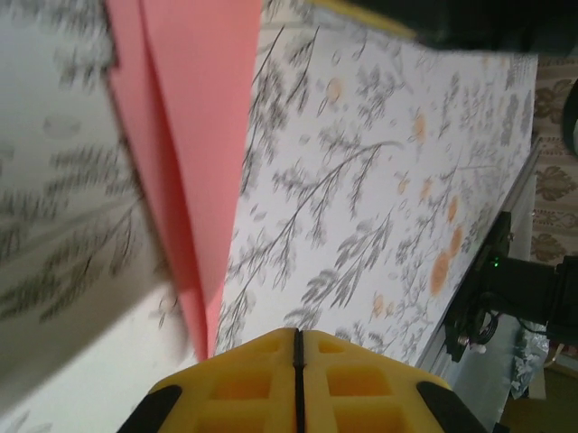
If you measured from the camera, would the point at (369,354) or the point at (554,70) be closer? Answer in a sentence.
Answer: Of the two, the point at (369,354) and the point at (554,70), the one nearest the camera is the point at (369,354).
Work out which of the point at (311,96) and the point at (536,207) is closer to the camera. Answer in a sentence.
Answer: Measured from the camera, the closer of the point at (311,96) and the point at (536,207) is the point at (311,96).
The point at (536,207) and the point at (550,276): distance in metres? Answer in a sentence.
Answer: As the crow flies, the point at (536,207) to the point at (550,276) is 0.344 meters.
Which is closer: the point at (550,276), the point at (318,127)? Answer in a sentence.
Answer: In the depth comparison of the point at (550,276) and the point at (318,127), the closer one is the point at (318,127).
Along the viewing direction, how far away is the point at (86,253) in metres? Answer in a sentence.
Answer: From where the picture was taken, the point at (86,253) is about 0.090 meters away.
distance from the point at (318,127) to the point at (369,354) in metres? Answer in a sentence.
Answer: The 3D distance between the point at (318,127) and the point at (369,354) comes to 0.101 meters.
